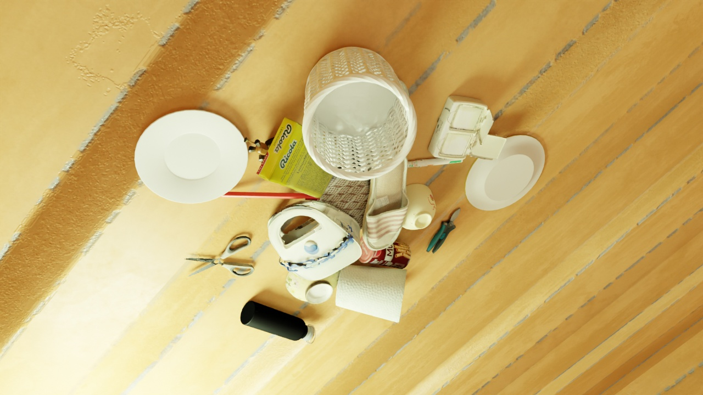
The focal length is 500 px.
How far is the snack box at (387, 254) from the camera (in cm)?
126.6
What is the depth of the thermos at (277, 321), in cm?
131.2
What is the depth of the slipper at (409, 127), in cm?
107.9
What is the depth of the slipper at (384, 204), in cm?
111.9
